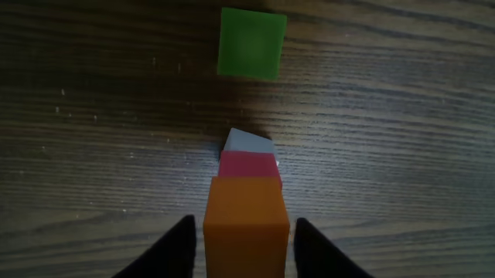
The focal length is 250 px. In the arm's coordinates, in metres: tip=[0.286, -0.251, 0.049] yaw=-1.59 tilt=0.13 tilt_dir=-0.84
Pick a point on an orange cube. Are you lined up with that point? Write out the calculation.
Orange cube: at (246, 225)
Where the gripper would land: (242, 232)
Gap right in the picture ~ 0.001 m
Gap up in the picture ~ 0.016 m
Picture right, in the arm's axes = (cos(yaw), sin(yaw)) = (cos(-1.59), sin(-1.59)) = (-0.019, -1.000)
Picture up, in the arm's axes = (-sin(yaw), cos(yaw)) = (1.000, -0.019)
Move = gap right * picture right + gap up * picture up = 0.001 * (-0.019, -1.000) + 0.016 * (1.000, -0.019) = (0.016, -0.001) m
New position = tip + move = (0.286, -0.251) + (0.016, -0.001) = (0.302, -0.252) m
Length of the move = sqrt(0.016**2 + (-0.001)**2) = 0.016 m
Lined up (within 0.02 m)? 0.016 < 0.02, so yes
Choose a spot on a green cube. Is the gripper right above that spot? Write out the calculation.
Green cube: at (253, 29)
Where the gripper would land: (242, 232)
Gap right in the picture ~ 0.006 m
Gap up in the picture ~ 0.072 m
Picture right, in the arm's axes = (cos(yaw), sin(yaw)) = (cos(-1.59), sin(-1.59)) = (-0.019, -1.000)
Picture up, in the arm's axes = (-sin(yaw), cos(yaw)) = (1.000, -0.019)
Move = gap right * picture right + gap up * picture up = 0.006 * (-0.019, -1.000) + 0.072 * (1.000, -0.019) = (0.072, -0.007) m
New position = tip + move = (0.286, -0.251) + (0.072, -0.007) = (0.358, -0.258) m
Length of the move = sqrt(0.072**2 + (-0.007)**2) = 0.072 m
Lined up (within 0.02 m)? 0.072 >= 0.02, so no
